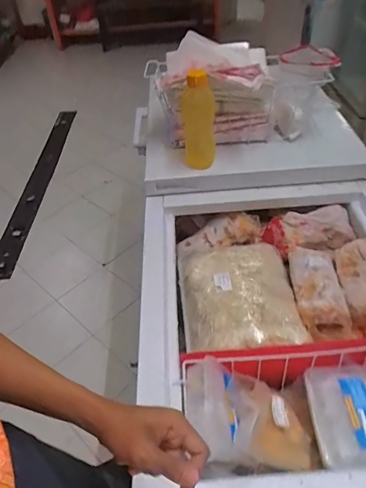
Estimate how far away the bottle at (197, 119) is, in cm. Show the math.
Edge pixels: (197, 68), (197, 169)
Actual span ≈ 28.5 cm
Span in the image = 169 - 68 = 101 px
Focal length ≈ 380 px
Distance = focal length × actual span / span in the image = 380 × 28.5 / 101 = 107.2 cm
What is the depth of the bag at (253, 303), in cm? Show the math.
Edge pixels: (185, 338), (311, 338)
Actual span ≈ 32.4 cm
Span in the image = 311 - 185 = 126 px
Distance = focal length × actual span / span in the image = 380 × 32.4 / 126 = 97.7 cm
